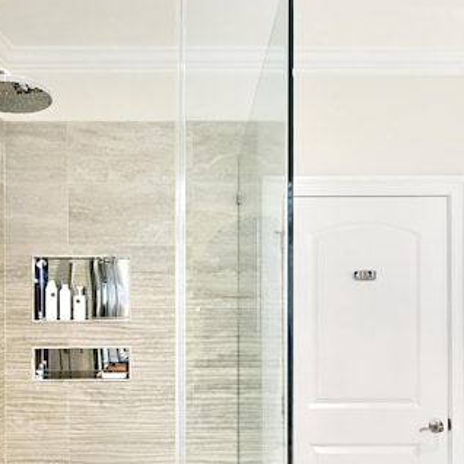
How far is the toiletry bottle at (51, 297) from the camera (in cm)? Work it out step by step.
Opposite edges: (51, 279), (51, 321)
Actual span ≈ 18.0 cm
Span in pixels = 321 − 279 = 42 px
Focal length ≈ 540 px
Distance = focal length × actual span / span in pixels = 540 × 18.0 / 42 = 231.4 cm
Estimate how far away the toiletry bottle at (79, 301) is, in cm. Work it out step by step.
Opposite edges: (79, 285), (79, 321)
Actual span ≈ 15.3 cm
Span in pixels = 321 − 285 = 36 px
Distance = focal length × actual span / span in pixels = 540 × 15.3 / 36 = 229.5 cm
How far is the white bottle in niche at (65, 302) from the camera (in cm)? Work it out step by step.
Opposite edges: (65, 283), (64, 321)
Actual span ≈ 16.3 cm
Span in pixels = √((65 − 64)² + (321 − 283)²) = 38 px
Distance = focal length × actual span / span in pixels = 540 × 16.3 / 38 = 231.6 cm
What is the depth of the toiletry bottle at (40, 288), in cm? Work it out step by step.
Opposite edges: (40, 257), (40, 320)
Actual span ≈ 26.9 cm
Span in pixels = 320 − 257 = 63 px
Distance = focal length × actual span / span in pixels = 540 × 26.9 / 63 = 230.6 cm
